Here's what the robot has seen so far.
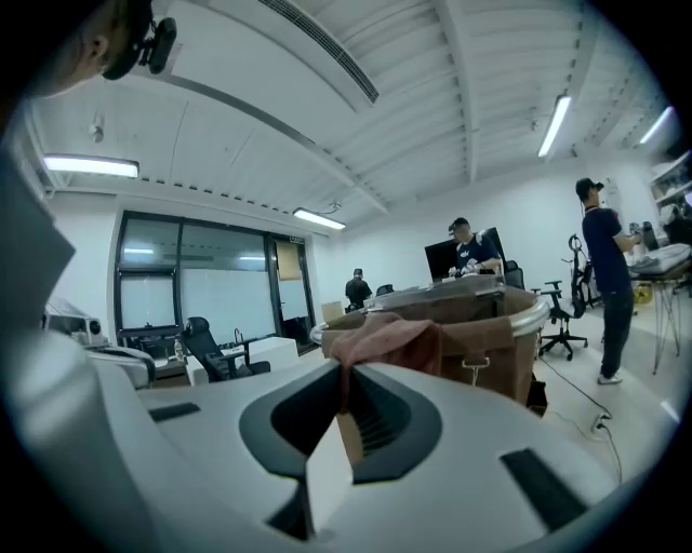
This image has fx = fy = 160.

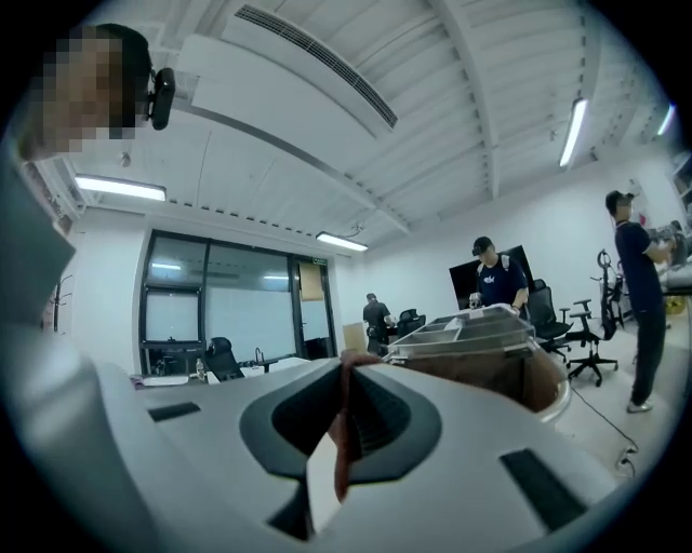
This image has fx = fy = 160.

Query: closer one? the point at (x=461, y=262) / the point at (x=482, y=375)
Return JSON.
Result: {"result": "point at (x=482, y=375)"}
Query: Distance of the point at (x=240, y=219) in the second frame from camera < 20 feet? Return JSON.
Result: {"result": true}
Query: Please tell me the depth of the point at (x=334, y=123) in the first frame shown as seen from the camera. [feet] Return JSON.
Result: {"result_ft": 4.6}
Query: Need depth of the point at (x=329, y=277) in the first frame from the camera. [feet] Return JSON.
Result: {"result_ft": 12.7}
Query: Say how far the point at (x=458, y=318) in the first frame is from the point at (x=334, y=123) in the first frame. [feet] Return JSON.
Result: {"result_ft": 6.9}
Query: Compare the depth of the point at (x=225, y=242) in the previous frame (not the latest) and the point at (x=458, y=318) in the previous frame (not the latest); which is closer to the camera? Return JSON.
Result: {"result": "point at (x=458, y=318) in the previous frame (not the latest)"}
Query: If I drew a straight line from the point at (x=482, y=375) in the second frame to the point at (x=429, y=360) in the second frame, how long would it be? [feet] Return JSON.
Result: {"result_ft": 0.5}
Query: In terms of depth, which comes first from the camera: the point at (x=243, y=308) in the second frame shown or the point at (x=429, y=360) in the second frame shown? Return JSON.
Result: {"result": "point at (x=429, y=360) in the second frame shown"}
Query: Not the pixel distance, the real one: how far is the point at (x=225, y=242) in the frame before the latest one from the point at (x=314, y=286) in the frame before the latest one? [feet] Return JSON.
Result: {"result_ft": 6.7}
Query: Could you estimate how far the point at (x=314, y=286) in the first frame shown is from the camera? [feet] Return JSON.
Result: {"result_ft": 12.2}
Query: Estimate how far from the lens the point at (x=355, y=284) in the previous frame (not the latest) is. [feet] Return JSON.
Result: {"result_ft": 9.3}
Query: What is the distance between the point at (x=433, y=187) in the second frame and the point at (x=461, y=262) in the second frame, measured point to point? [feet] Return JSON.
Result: {"result_ft": 4.8}
